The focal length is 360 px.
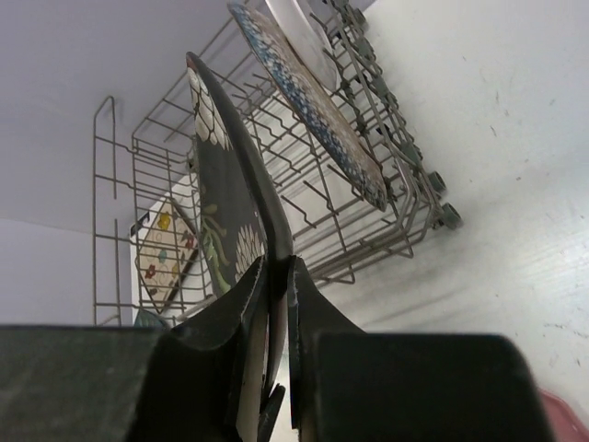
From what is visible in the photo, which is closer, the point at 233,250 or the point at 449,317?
the point at 233,250

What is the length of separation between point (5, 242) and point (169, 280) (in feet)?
1.35

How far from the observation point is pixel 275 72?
10.97 inches

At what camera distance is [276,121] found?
0.70m

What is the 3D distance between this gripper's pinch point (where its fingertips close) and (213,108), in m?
0.09

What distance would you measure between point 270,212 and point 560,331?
362mm

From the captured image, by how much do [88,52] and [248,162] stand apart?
1.955ft

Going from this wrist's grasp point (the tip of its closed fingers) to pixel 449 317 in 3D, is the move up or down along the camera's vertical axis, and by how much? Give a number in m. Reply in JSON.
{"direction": "down", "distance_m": 0.092}

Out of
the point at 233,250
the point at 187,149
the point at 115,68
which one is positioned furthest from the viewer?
the point at 187,149

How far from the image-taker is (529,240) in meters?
0.39

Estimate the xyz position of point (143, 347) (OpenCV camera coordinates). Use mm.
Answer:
(-15, 12, 36)

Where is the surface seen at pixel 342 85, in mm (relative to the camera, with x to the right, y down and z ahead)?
(75, -221, 563)

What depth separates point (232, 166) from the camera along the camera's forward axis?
7.01 inches

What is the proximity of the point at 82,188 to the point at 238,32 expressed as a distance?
1.765ft

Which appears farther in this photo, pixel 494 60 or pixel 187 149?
pixel 187 149

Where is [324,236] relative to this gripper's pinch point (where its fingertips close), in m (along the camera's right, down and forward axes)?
(0.053, -0.001, 0.422)

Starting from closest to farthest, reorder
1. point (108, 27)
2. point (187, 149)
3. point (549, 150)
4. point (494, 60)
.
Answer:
point (549, 150)
point (494, 60)
point (108, 27)
point (187, 149)

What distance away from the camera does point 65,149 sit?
2.459ft

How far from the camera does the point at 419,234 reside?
46.8 centimetres

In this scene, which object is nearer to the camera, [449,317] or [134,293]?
[449,317]

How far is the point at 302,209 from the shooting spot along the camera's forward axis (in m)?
0.61

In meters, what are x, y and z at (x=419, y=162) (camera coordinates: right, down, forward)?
(0.141, -0.072, 0.408)

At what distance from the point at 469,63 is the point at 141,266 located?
2.796 ft

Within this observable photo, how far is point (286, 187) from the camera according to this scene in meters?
0.64

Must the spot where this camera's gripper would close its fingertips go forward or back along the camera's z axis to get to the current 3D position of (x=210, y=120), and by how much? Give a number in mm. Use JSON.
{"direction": "forward", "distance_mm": 39}

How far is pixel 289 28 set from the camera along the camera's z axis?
1.362 ft

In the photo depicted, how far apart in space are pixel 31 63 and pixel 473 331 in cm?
76.0
